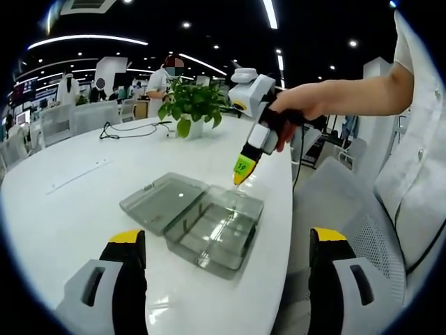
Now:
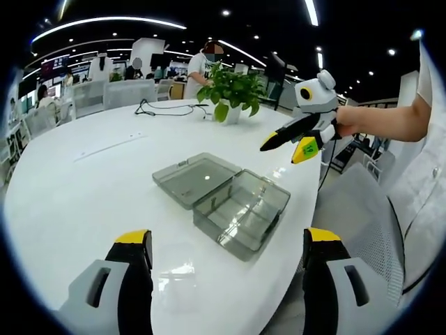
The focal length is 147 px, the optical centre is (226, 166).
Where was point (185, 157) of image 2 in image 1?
[150, 180]
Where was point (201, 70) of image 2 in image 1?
[161, 86]
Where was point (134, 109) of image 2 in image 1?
[99, 134]
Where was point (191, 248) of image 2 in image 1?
[172, 274]
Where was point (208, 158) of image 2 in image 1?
[173, 178]
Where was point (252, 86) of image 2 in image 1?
[212, 97]
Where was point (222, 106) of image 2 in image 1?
[184, 121]
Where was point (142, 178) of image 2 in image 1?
[110, 208]
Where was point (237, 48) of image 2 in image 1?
[198, 60]
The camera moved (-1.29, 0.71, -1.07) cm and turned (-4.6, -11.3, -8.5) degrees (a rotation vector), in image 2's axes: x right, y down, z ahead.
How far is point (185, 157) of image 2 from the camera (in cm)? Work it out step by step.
Same point in image 1: (150, 180)
Lens distortion: too large to triangulate
Depth: about 39.6 cm
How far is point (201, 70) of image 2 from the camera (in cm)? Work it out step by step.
Same point in image 1: (161, 86)
Lens distortion: too large to triangulate
Depth: about 136.6 cm
